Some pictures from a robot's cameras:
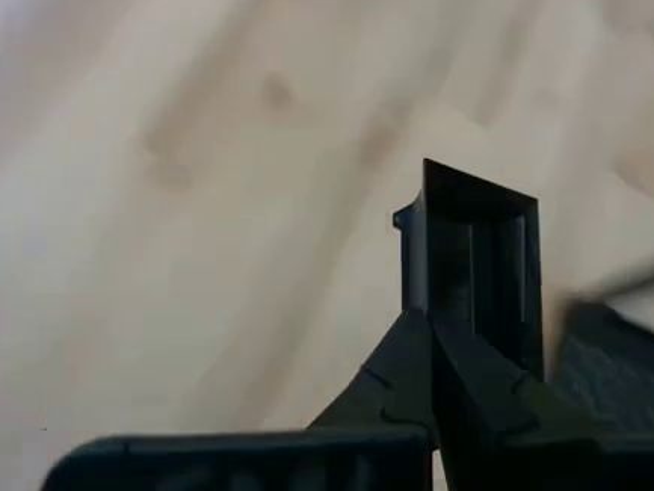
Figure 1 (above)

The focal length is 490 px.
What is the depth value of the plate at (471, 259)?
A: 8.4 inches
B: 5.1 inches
B

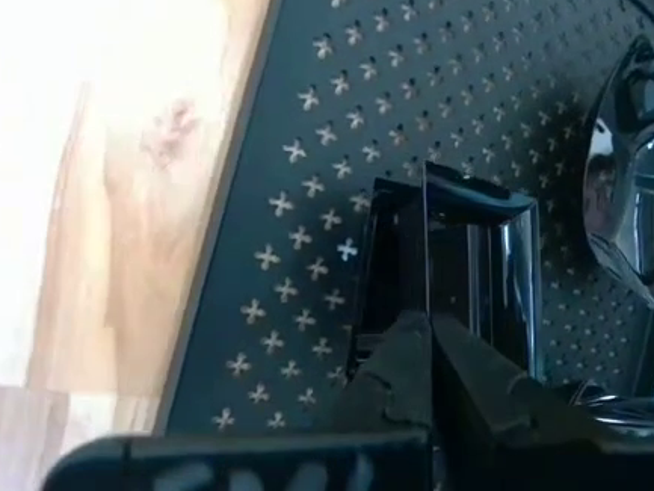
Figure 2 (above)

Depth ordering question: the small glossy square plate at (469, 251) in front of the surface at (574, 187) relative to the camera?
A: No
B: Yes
B

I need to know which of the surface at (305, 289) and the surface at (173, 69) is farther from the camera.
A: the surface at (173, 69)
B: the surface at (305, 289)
B

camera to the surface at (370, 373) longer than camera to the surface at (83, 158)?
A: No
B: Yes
A

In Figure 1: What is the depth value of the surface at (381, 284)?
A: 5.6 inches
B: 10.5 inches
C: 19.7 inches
B

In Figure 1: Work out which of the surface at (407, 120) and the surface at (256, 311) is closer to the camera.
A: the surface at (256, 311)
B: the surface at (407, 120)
A

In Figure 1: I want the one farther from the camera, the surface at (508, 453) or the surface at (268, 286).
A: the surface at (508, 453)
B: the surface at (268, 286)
B

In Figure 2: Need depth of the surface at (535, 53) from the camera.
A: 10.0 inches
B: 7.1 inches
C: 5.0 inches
B

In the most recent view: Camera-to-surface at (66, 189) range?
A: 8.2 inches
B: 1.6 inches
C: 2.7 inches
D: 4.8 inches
D

